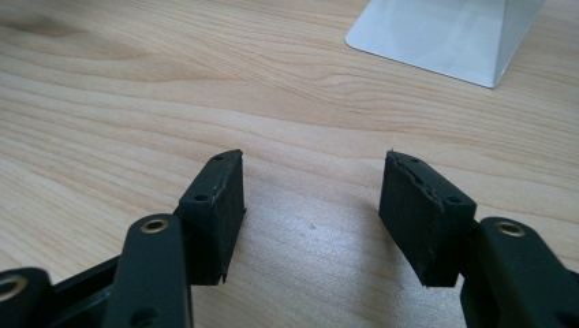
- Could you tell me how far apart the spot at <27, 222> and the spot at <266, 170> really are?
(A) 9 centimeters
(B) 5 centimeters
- A
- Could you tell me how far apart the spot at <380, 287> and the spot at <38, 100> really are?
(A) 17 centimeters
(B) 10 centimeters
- A
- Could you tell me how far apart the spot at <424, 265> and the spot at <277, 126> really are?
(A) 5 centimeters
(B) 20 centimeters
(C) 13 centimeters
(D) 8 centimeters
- D
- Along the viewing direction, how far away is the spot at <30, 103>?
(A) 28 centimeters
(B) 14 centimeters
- B
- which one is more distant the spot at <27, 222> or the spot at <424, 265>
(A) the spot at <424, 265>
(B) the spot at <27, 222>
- B
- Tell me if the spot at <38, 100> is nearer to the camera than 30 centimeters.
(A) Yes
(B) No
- A
